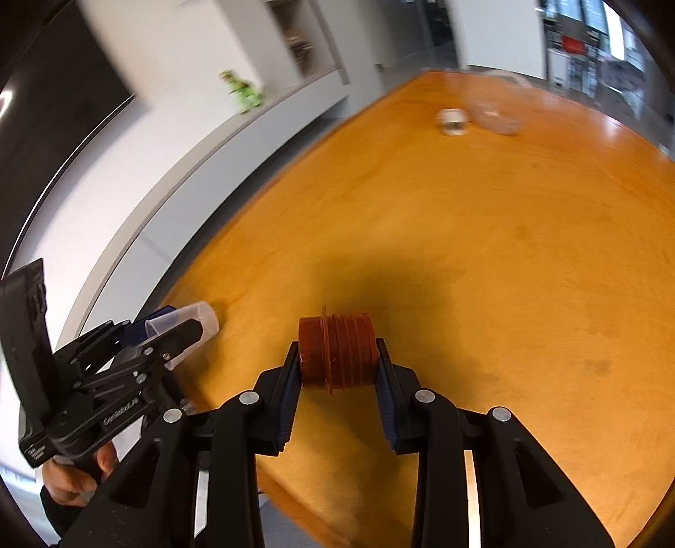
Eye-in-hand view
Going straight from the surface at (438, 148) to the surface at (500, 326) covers 22.2 centimetres.
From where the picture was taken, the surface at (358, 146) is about 31.0 centimetres away.
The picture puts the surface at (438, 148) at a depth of 26.1 centimetres.
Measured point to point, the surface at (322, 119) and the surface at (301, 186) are 147.8 centimetres apart.
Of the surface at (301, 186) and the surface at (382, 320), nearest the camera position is the surface at (382, 320).
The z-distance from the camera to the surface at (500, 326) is 14.4 centimetres.
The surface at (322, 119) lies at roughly 143.3 centimetres from the camera.
